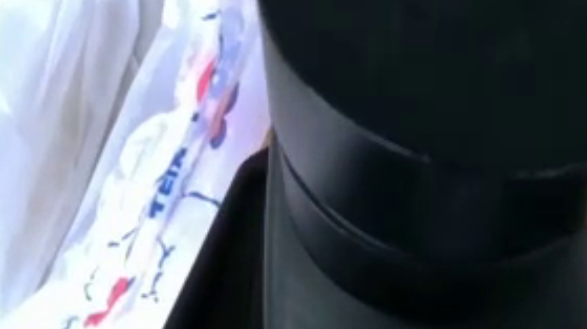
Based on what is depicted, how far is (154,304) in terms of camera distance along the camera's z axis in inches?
12.89

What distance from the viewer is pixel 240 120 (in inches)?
12.67

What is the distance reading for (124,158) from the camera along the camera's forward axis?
0.305 metres

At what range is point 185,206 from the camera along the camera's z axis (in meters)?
0.319

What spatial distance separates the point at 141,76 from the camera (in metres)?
0.328

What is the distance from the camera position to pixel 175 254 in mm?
323

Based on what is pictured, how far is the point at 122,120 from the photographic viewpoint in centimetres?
32.0
